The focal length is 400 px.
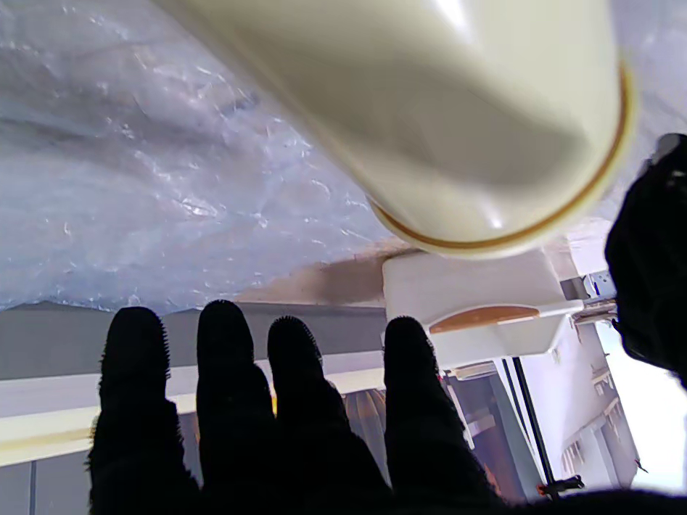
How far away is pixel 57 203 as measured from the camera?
228 mm

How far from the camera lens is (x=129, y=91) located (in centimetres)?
15.6

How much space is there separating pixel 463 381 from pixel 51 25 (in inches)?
39.78

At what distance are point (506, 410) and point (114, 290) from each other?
99.2cm

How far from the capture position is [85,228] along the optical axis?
0.869 feet

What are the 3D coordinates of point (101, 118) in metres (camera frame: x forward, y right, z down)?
(0.167, -0.106, -0.061)

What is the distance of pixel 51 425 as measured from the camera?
345 millimetres

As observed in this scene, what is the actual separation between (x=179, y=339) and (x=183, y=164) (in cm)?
32.5

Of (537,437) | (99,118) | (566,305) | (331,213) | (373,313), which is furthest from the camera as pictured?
(537,437)

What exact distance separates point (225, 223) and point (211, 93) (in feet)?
0.462

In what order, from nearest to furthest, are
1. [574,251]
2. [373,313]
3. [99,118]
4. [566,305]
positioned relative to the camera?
[99,118] < [566,305] < [574,251] < [373,313]

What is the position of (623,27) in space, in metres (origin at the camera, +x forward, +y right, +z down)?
(0.170, 0.117, -0.097)

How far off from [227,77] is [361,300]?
0.563m

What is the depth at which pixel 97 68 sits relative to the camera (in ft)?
0.468

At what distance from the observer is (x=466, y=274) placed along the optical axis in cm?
42.8

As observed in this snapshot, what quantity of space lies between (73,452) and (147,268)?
0.181 metres

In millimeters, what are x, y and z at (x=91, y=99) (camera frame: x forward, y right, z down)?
(156, -102, -64)

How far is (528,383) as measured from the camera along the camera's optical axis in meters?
1.049

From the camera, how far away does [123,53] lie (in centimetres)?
13.9

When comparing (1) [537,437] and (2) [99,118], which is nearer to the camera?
(2) [99,118]

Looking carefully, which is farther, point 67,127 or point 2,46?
point 67,127

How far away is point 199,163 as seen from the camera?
21.4 centimetres

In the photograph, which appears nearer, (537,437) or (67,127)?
(67,127)
